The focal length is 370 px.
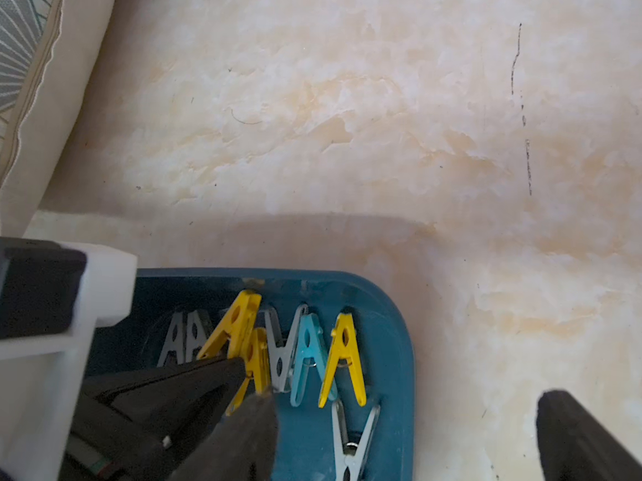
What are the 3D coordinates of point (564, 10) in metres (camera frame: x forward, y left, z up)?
(0.275, -0.210, 0.186)

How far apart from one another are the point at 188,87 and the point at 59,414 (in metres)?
0.337

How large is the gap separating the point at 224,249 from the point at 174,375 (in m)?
0.125

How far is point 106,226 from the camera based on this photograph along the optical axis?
16.17 inches

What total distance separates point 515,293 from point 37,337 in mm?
244

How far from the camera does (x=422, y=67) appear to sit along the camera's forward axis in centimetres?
31.7

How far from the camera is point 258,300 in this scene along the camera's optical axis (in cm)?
29.4

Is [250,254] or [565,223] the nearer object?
[565,223]

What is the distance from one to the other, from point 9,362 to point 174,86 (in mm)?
337

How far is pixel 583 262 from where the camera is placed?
0.735ft

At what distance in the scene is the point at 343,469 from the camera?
244 millimetres

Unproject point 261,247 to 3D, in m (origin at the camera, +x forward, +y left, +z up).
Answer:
(0.332, 0.047, -0.004)

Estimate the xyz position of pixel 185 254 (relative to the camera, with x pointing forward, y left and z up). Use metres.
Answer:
(0.362, 0.114, -0.010)

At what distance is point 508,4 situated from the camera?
0.299 m

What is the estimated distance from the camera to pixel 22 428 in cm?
17.3

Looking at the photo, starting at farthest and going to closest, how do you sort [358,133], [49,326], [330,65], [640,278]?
[330,65]
[358,133]
[640,278]
[49,326]

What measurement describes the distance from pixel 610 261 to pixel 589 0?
0.712 feet

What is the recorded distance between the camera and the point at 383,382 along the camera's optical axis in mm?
256

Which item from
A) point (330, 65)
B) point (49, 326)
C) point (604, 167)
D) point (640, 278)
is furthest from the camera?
point (330, 65)

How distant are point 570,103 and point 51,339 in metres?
0.333

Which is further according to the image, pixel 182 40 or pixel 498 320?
pixel 182 40

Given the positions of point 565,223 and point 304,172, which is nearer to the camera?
point 565,223

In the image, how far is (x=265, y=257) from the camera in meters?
0.327
